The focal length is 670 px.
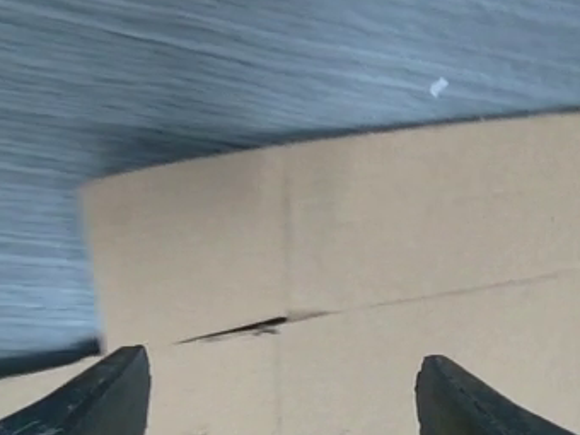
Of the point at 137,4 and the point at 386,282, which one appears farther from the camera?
the point at 386,282

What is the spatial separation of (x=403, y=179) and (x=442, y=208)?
0.74 inches

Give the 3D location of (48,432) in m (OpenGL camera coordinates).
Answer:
(-0.035, -0.031, -0.093)

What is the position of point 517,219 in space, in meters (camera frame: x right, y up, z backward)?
(0.078, -0.001, -0.230)

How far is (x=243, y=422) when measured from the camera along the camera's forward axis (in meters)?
0.233

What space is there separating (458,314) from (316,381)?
56mm

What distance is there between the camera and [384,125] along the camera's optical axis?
0.668 ft

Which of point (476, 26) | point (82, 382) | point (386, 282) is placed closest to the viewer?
point (82, 382)

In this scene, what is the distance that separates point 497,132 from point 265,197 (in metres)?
0.077

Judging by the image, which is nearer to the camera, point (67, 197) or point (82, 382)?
point (82, 382)

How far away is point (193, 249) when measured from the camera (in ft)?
0.662

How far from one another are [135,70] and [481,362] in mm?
165

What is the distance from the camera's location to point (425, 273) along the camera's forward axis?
22.8 centimetres

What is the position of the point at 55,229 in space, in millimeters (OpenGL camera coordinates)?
(-66, -4, -188)

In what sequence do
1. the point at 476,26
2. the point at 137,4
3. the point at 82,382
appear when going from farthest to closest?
the point at 476,26, the point at 137,4, the point at 82,382

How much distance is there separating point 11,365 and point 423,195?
139 millimetres

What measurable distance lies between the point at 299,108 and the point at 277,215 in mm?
33

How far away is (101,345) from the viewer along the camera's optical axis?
0.676 feet

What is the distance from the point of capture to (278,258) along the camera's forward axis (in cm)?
21.1

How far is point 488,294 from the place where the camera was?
0.239m

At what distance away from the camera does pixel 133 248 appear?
0.645 feet

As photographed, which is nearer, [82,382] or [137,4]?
[82,382]

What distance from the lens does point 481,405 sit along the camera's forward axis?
0.107 meters
